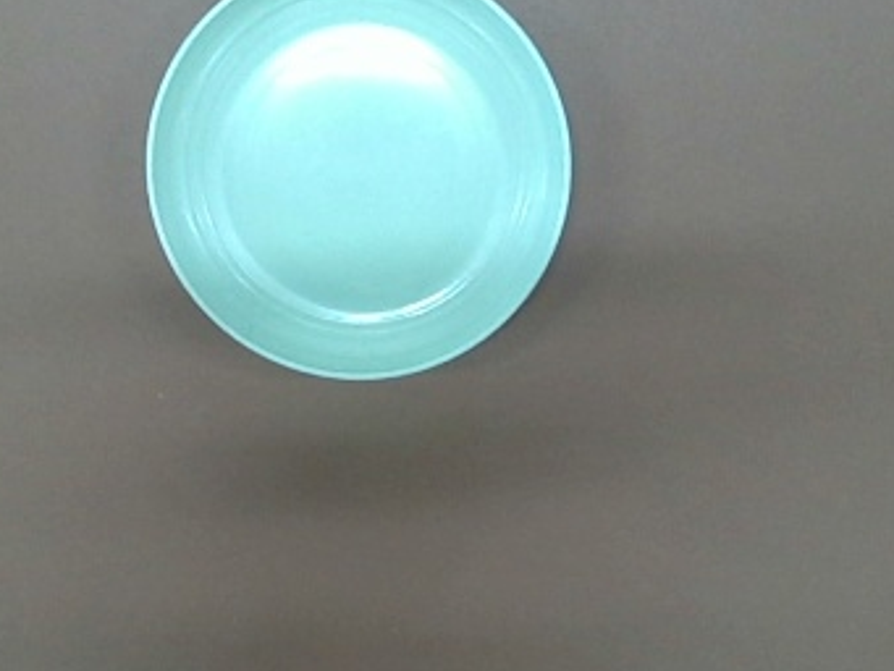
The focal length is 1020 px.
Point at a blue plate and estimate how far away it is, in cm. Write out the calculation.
Location: (363, 134)
Edges: (148, 166), (570, 166)
Size in pixels = 570 - 148 = 422 px
Real size ≈ 19.6 cm
Depth = focal length × real size / size in pixels = 1020 × 19.6 / 422 = 47.4 cm
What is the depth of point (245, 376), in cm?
52.3
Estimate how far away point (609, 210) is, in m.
0.496
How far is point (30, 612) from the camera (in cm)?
56.1
